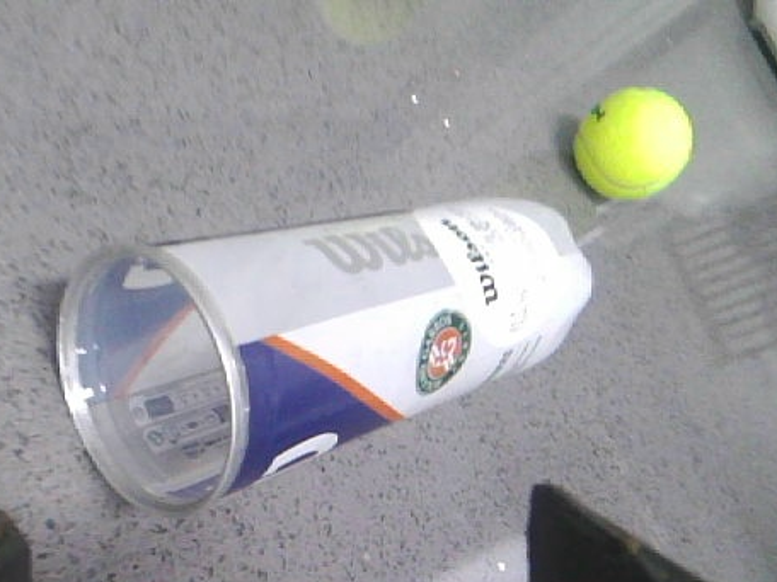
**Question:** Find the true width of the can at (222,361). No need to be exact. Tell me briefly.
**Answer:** 7 cm

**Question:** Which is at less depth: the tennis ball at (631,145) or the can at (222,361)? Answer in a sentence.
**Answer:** The closer one is the can.

